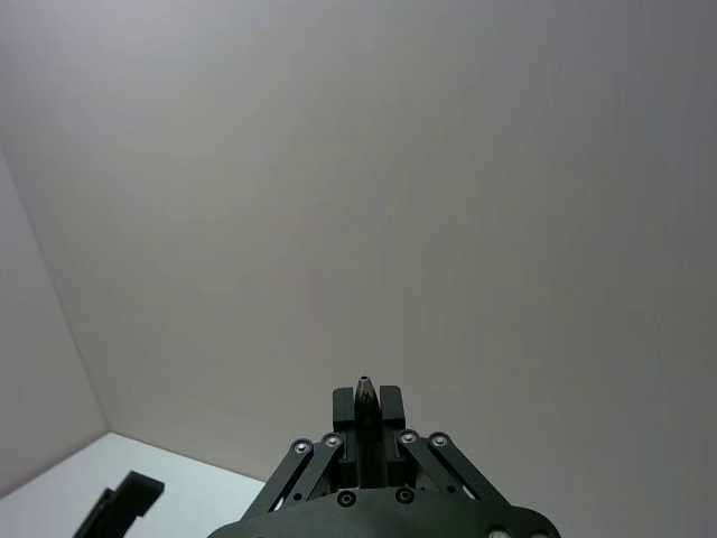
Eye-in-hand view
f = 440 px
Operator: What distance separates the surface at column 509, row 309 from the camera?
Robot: ~35.5 cm
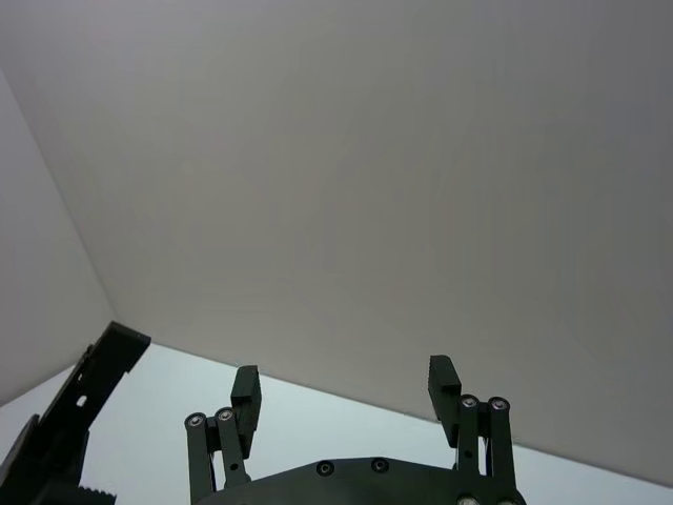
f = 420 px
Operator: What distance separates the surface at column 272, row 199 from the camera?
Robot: ~45.3 cm
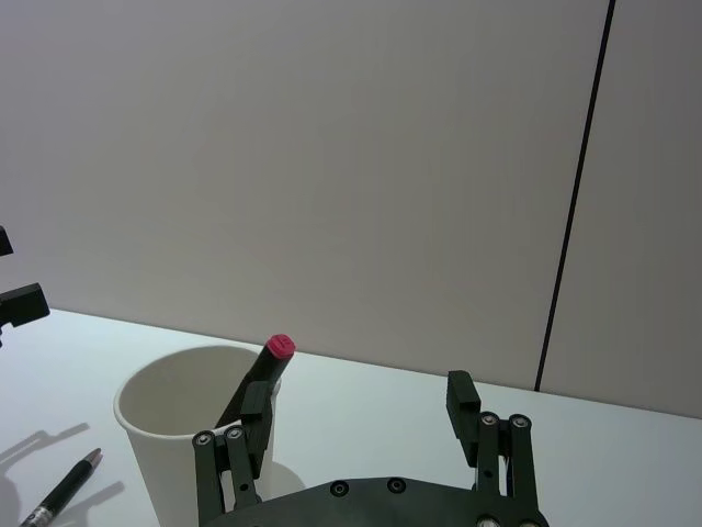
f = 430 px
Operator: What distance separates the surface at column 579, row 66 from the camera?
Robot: ~32.4 cm
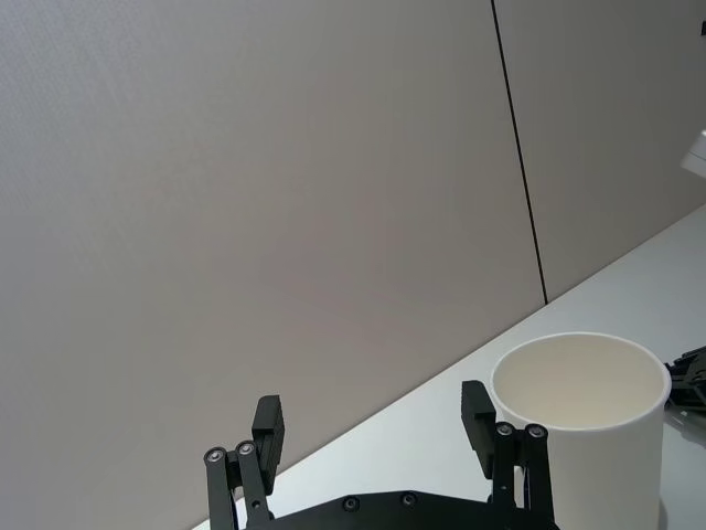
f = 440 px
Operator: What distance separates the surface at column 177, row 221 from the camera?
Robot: ~32.7 cm
